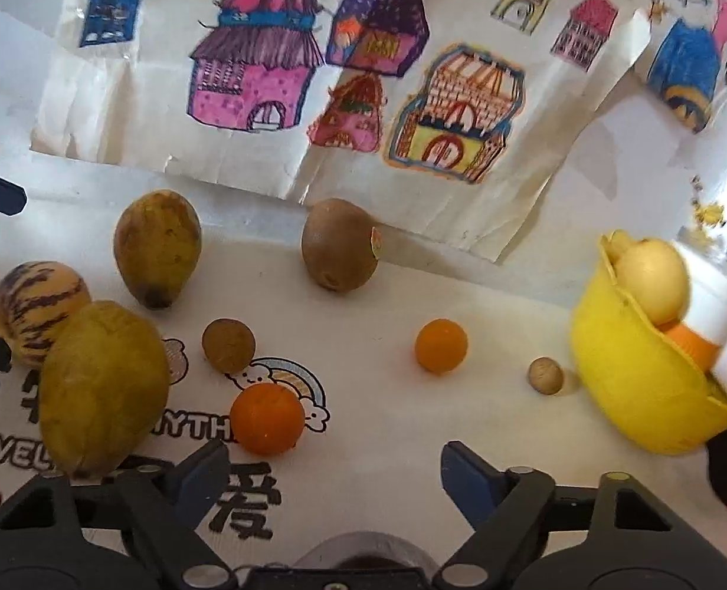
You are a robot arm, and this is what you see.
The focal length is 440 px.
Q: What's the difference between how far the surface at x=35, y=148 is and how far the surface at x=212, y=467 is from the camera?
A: 101 millimeters.
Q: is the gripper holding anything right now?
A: No, the jaws are open with nothing between them.
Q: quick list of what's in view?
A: assorted fruit, yellow bowl, colored drawings, black gripper jaws
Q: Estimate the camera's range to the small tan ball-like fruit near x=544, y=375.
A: 301 millimeters.
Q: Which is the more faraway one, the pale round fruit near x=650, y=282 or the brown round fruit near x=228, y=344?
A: The pale round fruit.
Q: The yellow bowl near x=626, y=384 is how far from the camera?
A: 277 millimeters.
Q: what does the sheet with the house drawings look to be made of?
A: paper, slightly creased
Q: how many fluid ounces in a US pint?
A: A US pint is 16 US fluid ounces.
